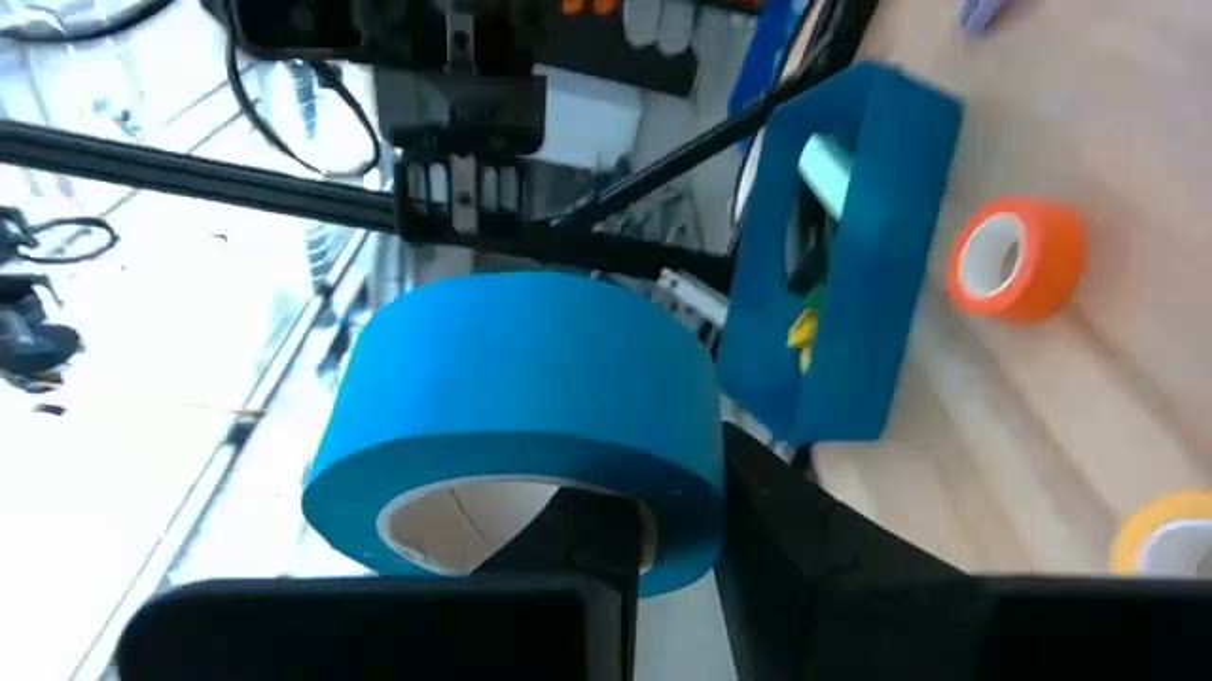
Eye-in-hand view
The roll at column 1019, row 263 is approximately 2.4 inches in width.
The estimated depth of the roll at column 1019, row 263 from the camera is 11.4 inches.
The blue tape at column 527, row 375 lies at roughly 3.0 inches from the camera.
